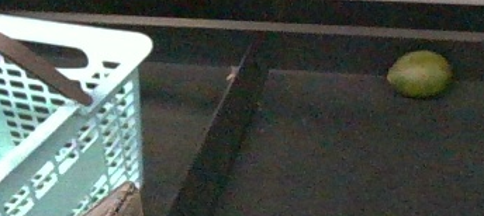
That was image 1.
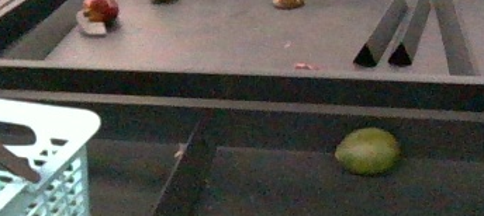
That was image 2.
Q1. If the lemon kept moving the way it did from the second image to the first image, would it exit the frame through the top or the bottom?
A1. the top

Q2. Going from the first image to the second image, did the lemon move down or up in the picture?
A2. down

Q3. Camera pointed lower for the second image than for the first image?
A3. no

